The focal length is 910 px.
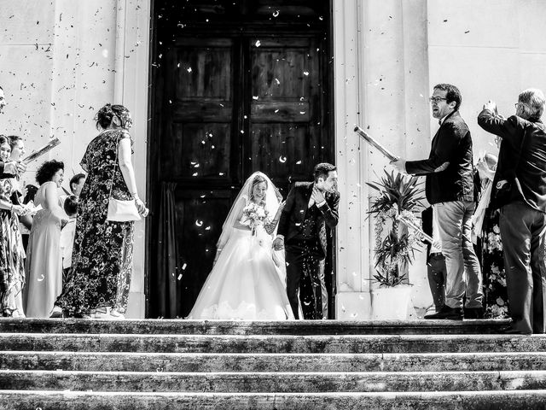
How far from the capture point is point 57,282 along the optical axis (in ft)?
32.6

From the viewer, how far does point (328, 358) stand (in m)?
6.17

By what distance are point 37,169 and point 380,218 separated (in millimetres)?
4142

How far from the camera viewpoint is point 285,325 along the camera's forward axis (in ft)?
22.5

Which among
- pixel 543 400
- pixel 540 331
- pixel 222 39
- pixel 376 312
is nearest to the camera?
pixel 543 400

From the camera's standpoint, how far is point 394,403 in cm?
549

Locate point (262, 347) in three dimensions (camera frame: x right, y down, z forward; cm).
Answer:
(-8, 102, 650)

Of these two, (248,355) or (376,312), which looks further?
(376,312)

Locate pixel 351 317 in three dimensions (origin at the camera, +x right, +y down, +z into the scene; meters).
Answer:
(0.98, 1.39, 11.22)

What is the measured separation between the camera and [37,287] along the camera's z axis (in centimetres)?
983

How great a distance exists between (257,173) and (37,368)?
5034 millimetres

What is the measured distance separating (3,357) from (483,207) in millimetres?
4520

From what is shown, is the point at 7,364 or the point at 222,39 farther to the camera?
the point at 222,39

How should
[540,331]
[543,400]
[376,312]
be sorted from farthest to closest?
[376,312] > [540,331] > [543,400]

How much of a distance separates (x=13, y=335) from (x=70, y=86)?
222 inches

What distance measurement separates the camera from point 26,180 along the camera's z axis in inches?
435

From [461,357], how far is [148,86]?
272 inches

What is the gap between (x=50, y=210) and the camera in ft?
32.1

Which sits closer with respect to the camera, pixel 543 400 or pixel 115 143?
pixel 543 400

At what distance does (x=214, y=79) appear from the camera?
12.5 metres

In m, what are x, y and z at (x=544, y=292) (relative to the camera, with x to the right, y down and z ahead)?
(2.12, 0.68, 7.07)

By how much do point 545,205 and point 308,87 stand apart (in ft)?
19.5

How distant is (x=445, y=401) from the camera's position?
18.2ft
